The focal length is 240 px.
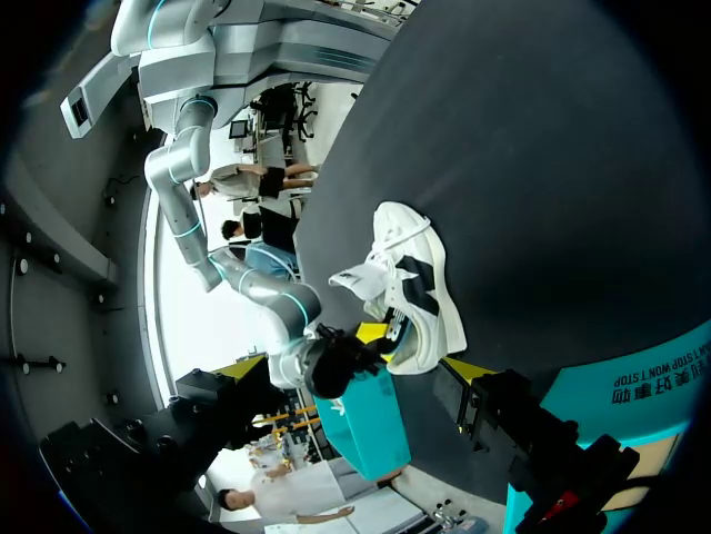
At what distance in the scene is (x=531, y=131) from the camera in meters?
0.178

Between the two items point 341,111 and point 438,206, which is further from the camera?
point 341,111

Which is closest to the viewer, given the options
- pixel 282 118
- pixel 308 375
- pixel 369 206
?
pixel 308 375

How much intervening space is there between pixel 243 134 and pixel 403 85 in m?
4.503

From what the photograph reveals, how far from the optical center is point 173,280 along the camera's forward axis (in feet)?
8.802

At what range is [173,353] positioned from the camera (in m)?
2.425

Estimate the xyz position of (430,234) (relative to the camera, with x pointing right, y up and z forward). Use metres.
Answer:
(0.119, 0.059, 0.346)

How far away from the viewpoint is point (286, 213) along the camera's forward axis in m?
2.488

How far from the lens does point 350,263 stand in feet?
2.143

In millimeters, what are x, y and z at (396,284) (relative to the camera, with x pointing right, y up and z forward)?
(61, -16, 330)

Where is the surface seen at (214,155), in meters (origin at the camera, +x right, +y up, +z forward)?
(-2.550, 2.165, 3.391)

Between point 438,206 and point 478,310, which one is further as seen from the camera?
point 438,206

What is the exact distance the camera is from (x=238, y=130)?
11.568 feet

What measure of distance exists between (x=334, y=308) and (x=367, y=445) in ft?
1.558

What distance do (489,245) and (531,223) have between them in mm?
71

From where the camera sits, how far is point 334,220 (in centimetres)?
71.0

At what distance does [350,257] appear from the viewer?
64.8cm

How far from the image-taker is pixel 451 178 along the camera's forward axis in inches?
12.21

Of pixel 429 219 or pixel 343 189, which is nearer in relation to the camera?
pixel 429 219

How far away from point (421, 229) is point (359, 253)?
0.893ft

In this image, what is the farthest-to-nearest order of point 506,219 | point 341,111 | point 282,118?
1. point 282,118
2. point 341,111
3. point 506,219

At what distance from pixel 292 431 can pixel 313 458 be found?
1.764 ft

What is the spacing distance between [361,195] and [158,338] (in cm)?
347.2
